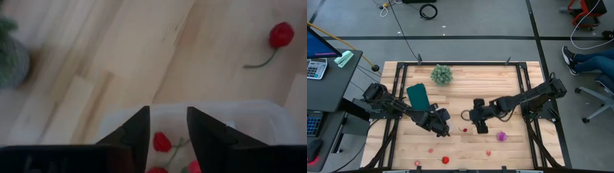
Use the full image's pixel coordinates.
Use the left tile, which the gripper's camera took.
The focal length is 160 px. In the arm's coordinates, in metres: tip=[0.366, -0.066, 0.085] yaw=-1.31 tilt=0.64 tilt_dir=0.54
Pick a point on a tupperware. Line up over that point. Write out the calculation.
Tupperware: at (249, 117)
Spot straight below the gripper: (177, 121)
Offset right in the image ≈ 0.081 m
Offset up in the image ≈ 0.002 m
Image right, in the arm's axes = (cos(yaw), sin(yaw)) = (cos(-1.31), sin(-1.31)) = (0.258, -0.966)
Image up, in the arm's axes = (-sin(yaw), cos(yaw)) = (0.966, 0.258)
Move = offset right · image right + offset up · image up = 0.081 · (0.258, -0.966) + 0.002 · (0.966, 0.258) = (0.023, -0.078) m
New position = tip + move = (0.366, -0.066) + (0.023, -0.078) = (0.389, -0.144) m
Length of the move = √(0.023² + (-0.078)²) = 0.081 m
Lined up before moving (within 0.02 m)? 0.081 ≥ 0.02, so no
